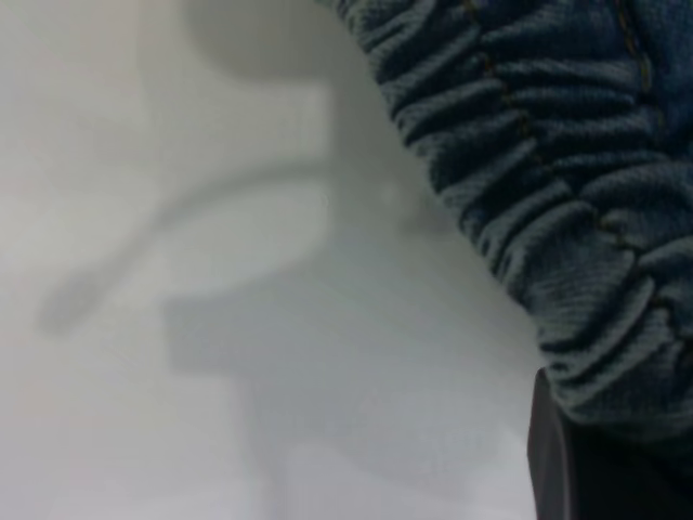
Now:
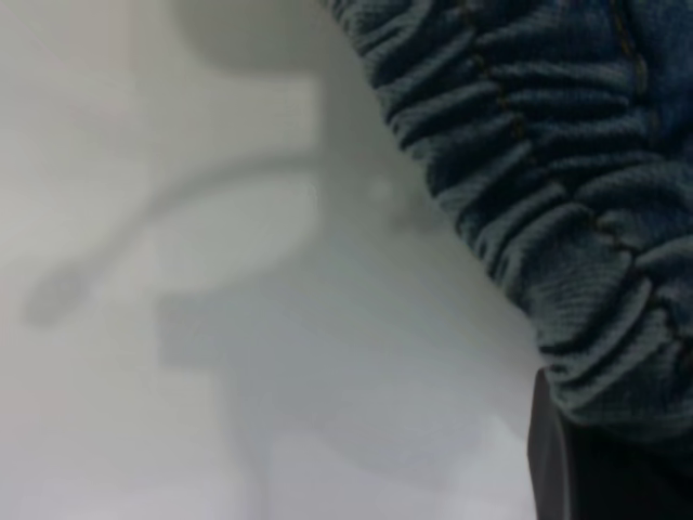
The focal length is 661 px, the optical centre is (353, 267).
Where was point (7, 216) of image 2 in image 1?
[15, 207]
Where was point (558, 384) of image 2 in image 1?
on the gripper
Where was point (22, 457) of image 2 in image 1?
[29, 449]
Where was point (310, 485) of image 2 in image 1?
[316, 478]
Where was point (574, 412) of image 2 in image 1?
on the gripper
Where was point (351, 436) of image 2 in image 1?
[357, 428]
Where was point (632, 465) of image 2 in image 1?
on the gripper
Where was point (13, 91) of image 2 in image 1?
[22, 82]
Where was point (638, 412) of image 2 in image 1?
on the gripper
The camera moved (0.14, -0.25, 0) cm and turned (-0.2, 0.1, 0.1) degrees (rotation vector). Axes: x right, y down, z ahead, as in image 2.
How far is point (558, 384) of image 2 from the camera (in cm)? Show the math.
In image 1: it moves with the camera, so can't triangulate
Depth by eye ≈ 11.2 cm
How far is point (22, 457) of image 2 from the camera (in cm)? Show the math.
In image 1: (29, 449)
Lens distortion: small
Without the rotation = (29, 449) rotated by (0.2, -0.1, -0.1) degrees = (28, 447)
Shift in y = 447 - 457 = -10 px
Pixels from centre = 447 - 267 = 180 px
Depth = (focal length · move down - pixels from centre · move ahead) / shift = (661 · (-0.25) - 180 · 0) / (-10) = (-165.25 - 0) / (-10) = -165.25 / (-10) = 16.5 cm
